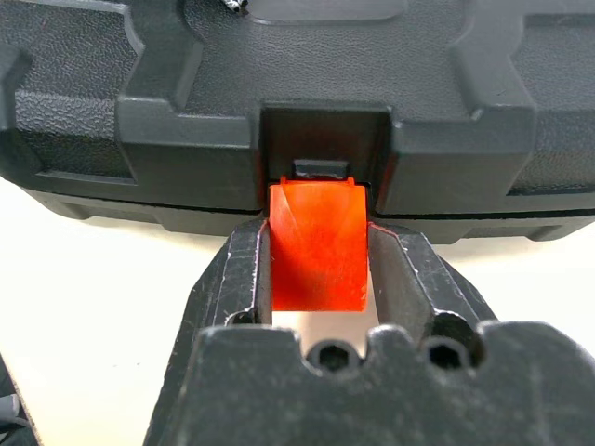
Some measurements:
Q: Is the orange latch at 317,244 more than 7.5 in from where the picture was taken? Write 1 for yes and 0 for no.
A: 0
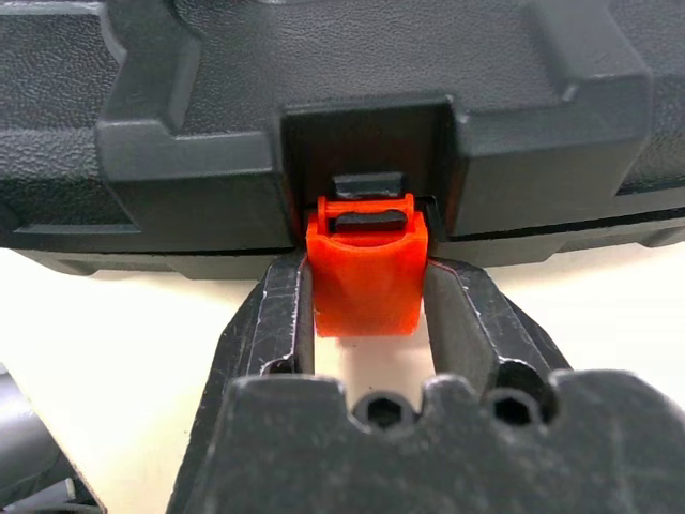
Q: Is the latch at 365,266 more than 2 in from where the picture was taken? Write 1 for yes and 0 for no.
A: 1
